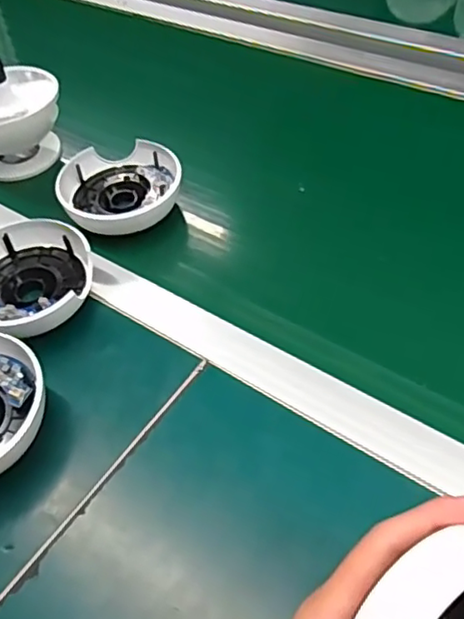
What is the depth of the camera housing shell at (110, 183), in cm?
60.3
